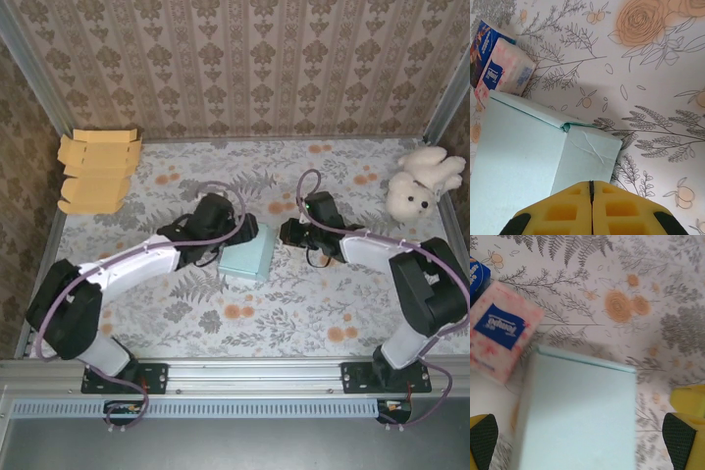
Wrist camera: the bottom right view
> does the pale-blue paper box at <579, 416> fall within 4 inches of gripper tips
Yep.
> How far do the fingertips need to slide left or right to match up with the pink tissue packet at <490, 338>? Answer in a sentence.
The off-center distance of the pink tissue packet at <490, 338> from the gripper centerline is 2.7 inches to the left.
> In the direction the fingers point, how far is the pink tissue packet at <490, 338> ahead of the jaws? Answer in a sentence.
The along-axis distance from the fingertips to the pink tissue packet at <490, 338> works out to 2.8 inches.
